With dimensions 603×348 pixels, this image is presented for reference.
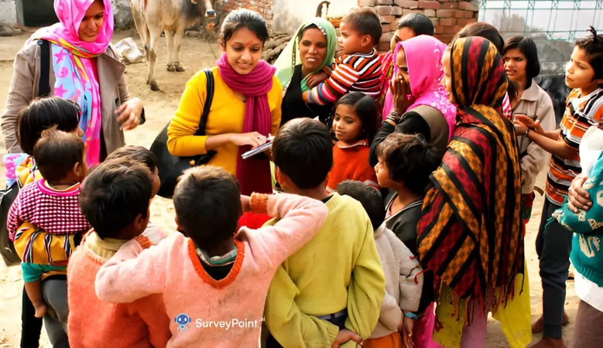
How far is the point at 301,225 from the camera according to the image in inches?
70.2

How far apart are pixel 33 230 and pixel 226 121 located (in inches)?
40.2

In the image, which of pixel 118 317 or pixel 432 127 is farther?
pixel 432 127

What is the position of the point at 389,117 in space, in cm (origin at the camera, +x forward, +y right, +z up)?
(274, 44, 28)

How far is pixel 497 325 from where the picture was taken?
11.8ft

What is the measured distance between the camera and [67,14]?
277 centimetres

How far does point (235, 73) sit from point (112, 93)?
77cm

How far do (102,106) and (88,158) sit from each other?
29 cm

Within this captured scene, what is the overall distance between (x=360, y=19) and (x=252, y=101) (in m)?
1.02

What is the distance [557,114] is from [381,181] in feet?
17.1

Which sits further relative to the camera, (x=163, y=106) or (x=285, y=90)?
(x=163, y=106)

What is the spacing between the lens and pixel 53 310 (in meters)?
2.33

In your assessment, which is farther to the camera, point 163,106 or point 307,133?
point 163,106

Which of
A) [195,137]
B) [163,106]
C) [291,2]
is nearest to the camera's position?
[195,137]

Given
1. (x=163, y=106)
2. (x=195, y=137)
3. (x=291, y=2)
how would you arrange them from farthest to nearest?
(x=291, y=2), (x=163, y=106), (x=195, y=137)

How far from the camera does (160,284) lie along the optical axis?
1.66 metres

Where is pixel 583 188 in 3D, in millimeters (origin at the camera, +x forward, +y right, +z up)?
(2223, 1129, -58)

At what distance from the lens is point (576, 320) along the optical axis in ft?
7.98

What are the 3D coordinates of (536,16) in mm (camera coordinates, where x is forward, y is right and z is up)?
(6863, 2904, 1949)

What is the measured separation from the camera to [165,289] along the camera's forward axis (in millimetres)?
1681

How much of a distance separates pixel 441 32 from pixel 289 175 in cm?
444

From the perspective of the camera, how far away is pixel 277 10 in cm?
1080

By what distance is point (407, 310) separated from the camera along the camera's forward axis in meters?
2.29
